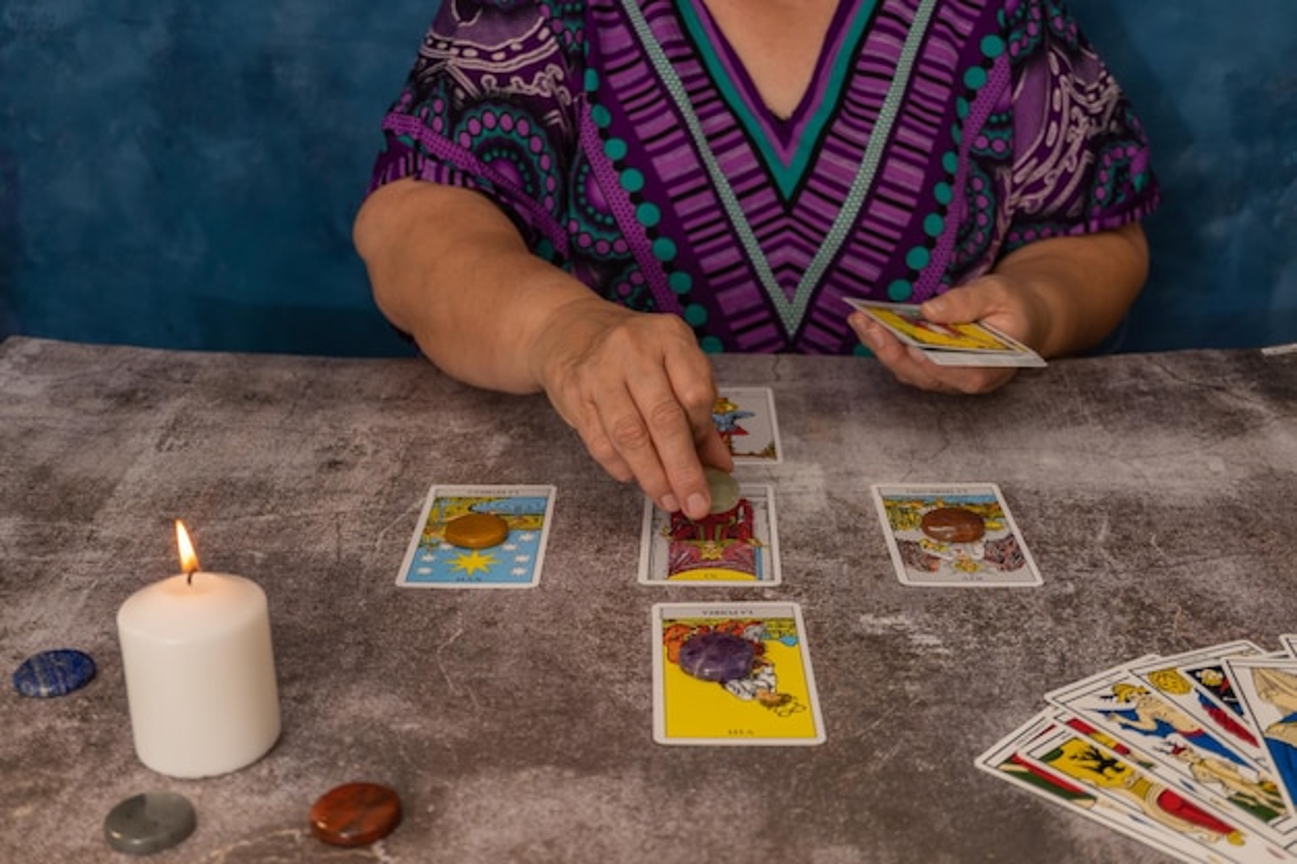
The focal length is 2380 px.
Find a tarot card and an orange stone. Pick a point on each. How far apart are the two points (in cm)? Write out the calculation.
Tarot card: at (949, 338), depth ≈ 128.3 cm
Orange stone: at (355, 815), depth ≈ 92.2 cm
Gap in the image plane ≈ 34.0 cm
Depth gap = 128.3 - 92.2 = 36.1 cm
Distance = √(gap in the image plane² + depth gap²) = √(34.0² + 36.1²) = 49.6 cm
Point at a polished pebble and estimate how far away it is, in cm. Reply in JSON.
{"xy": [150, 823], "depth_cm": 92.3}
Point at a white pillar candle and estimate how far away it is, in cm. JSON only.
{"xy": [199, 672], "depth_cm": 93.5}
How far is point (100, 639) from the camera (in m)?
1.051
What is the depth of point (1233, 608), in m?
1.091
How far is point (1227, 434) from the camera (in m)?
1.276
